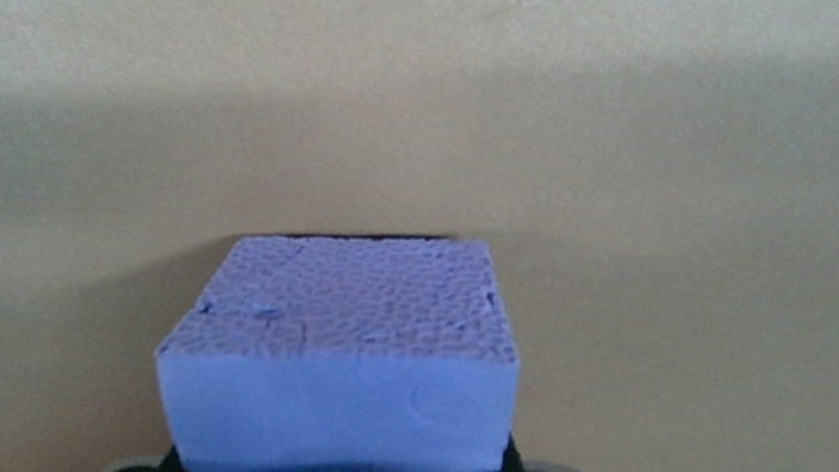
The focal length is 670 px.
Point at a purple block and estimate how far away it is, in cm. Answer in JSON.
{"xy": [340, 371], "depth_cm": 11.1}
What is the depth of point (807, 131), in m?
0.178
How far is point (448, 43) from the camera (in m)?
0.167
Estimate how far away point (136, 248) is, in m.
0.172
